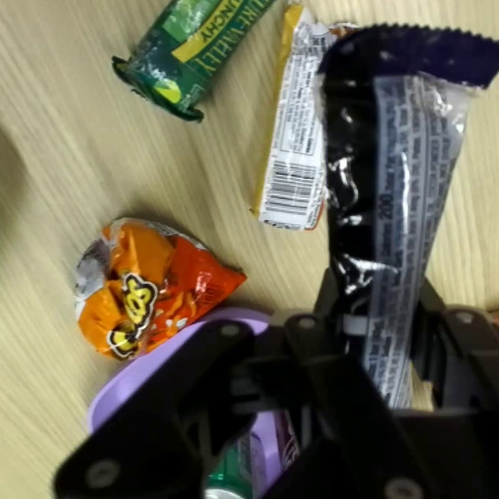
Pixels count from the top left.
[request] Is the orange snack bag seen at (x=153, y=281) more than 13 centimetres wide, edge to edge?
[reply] No
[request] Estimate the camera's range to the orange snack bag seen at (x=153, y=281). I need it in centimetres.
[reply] Roughly 28 centimetres from the viewpoint.
